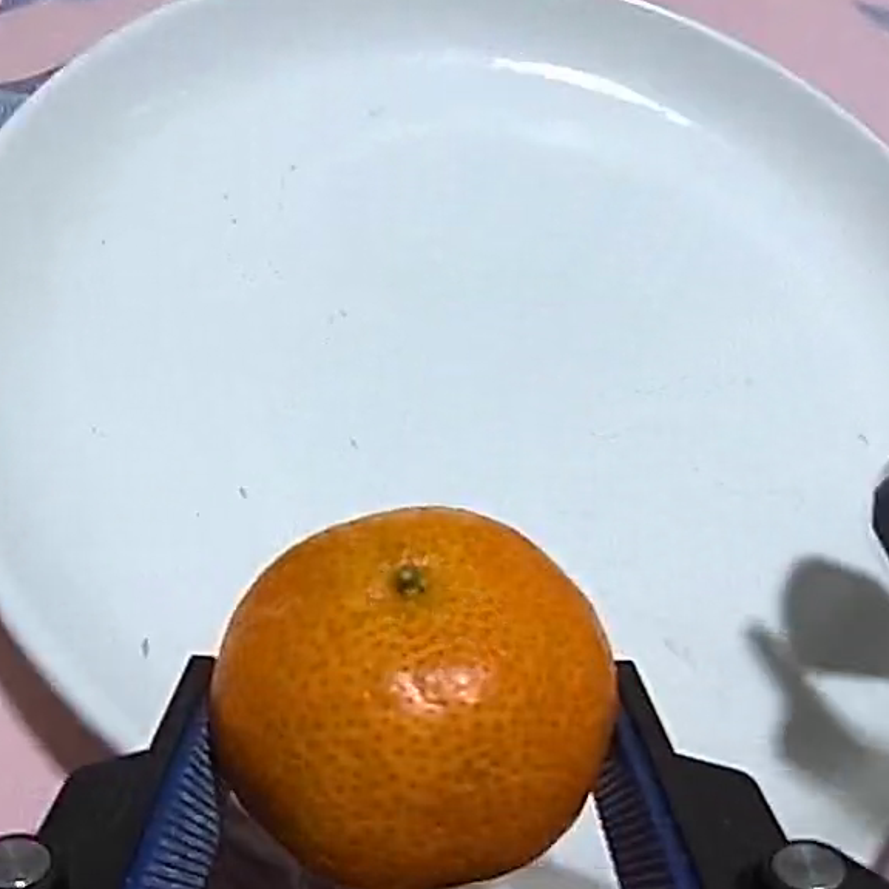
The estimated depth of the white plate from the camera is 8.8 inches.
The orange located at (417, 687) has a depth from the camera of 3.6 inches.
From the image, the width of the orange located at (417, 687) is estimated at 1.7 inches.
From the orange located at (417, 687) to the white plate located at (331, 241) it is 6.0 inches.
